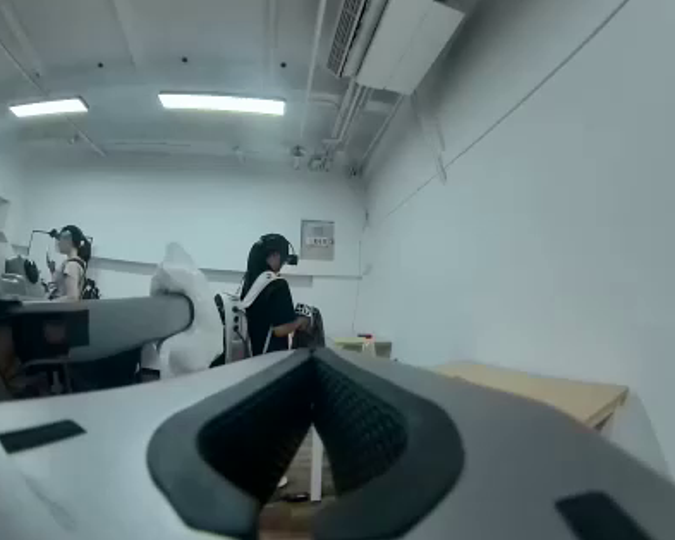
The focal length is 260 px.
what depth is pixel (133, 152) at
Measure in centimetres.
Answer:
about 289.0 centimetres
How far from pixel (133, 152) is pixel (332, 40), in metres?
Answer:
about 3.336 metres
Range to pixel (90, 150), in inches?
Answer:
about 105.7 inches
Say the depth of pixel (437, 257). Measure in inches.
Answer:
about 81.7 inches
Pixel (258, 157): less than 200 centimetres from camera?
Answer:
no
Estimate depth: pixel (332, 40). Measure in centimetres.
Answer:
about 150.6 centimetres
